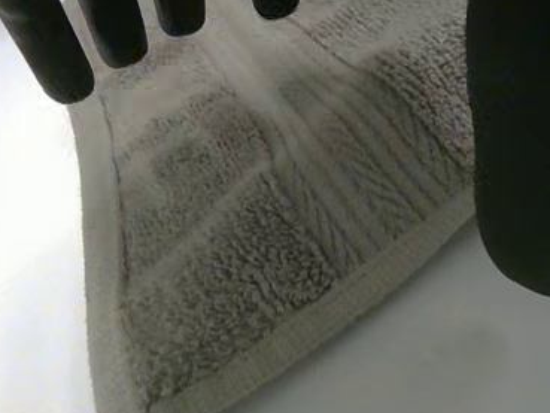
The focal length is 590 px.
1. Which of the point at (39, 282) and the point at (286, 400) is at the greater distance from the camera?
the point at (39, 282)
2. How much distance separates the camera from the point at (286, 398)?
roughly 125 mm
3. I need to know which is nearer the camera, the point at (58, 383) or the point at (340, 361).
the point at (340, 361)
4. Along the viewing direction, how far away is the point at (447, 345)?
roughly 114 mm
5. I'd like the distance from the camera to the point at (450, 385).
roughly 109 mm
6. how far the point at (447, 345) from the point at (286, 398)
roughly 36 mm
